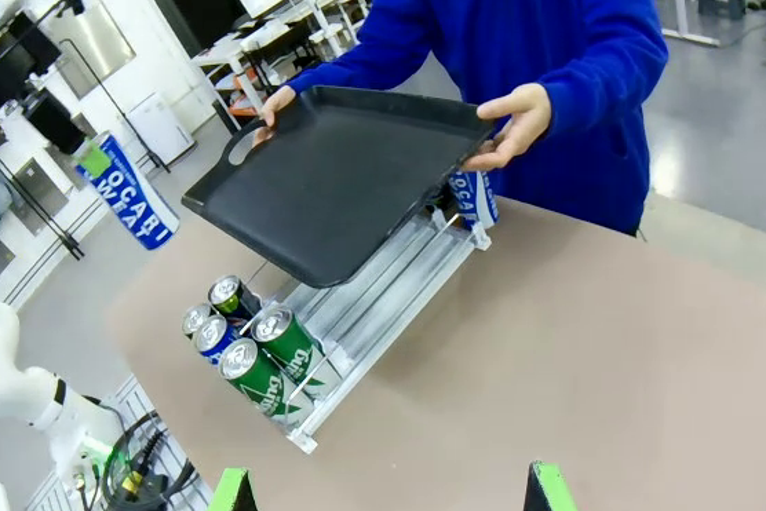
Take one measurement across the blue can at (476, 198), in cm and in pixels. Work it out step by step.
Real size ~ 5.0 cm
Opposite edges: (460, 205), (493, 192)
Size in pixels = sqrt((493 - 460)**2 + (205 - 192)**2) = 35 px
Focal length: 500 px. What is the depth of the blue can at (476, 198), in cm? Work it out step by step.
Depth = focal length * real size / size in pixels = 500 * 5.0 / 35 = 71.4 cm
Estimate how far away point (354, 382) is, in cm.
62.2
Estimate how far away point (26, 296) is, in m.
3.524
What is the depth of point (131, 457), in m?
0.875
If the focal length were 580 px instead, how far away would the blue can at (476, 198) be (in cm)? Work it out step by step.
Depth = focal length * real size / size in pixels = 580 * 5.0 / 35 = 82.9 cm
